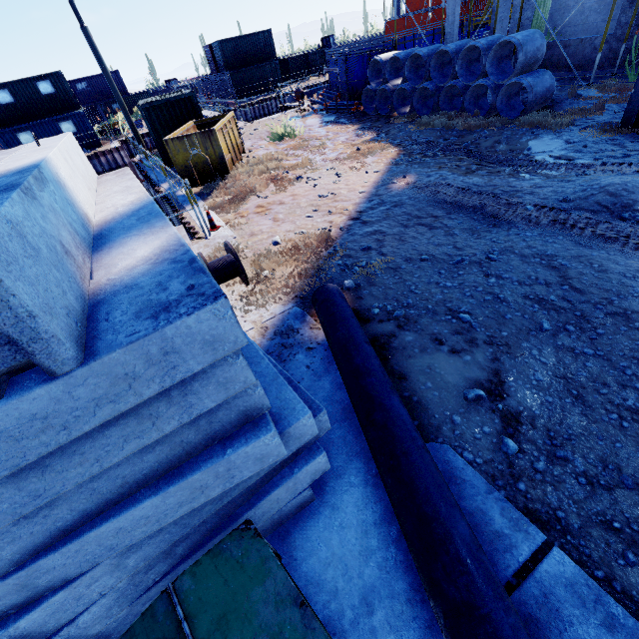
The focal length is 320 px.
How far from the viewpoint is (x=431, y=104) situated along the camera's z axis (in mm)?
13992

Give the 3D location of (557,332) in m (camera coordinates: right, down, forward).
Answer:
(2.85, 0.16, 3.83)

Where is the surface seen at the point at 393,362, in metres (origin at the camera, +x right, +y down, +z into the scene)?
(0.92, 0.54, 3.95)

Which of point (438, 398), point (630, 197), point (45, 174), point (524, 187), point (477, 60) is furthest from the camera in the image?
point (477, 60)

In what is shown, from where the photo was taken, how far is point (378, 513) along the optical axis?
9.14ft

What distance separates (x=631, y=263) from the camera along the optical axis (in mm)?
4418

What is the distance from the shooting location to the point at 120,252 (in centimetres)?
201

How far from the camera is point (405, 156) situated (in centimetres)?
1036

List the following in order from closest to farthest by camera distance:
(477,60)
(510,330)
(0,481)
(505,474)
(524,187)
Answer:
(0,481)
(505,474)
(510,330)
(524,187)
(477,60)

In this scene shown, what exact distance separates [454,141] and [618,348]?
9.69m

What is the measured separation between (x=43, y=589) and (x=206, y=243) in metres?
7.07

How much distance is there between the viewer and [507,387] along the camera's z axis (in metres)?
3.41

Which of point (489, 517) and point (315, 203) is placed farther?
point (315, 203)

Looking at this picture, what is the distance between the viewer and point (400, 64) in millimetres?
14398

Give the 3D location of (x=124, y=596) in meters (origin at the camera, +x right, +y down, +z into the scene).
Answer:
(-1.26, 1.79, 2.06)

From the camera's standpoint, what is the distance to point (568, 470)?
2.79 metres

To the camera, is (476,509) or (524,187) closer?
(476,509)

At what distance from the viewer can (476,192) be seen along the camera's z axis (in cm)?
725

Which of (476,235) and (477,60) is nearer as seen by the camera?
(476,235)

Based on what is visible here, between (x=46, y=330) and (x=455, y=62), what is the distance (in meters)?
15.3

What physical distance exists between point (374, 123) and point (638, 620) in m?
16.9

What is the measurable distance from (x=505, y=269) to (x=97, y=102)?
53.1 meters

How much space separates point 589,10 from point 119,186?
2607 cm
